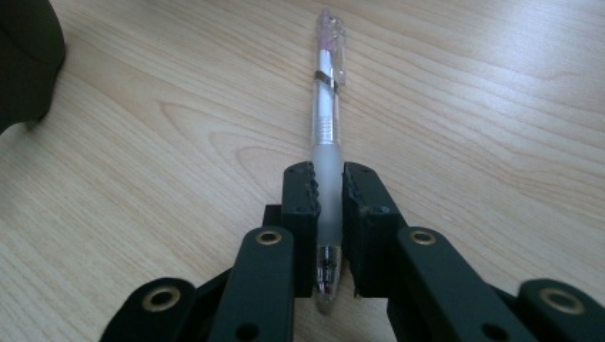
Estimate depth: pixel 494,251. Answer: 10.5 centimetres.
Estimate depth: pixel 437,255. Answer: 6.3 centimetres.
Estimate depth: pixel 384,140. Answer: 13.1 centimetres.
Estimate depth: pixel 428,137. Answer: 13.2 centimetres.
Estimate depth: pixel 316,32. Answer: 16.8 centimetres.
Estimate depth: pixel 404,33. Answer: 17.1 centimetres.
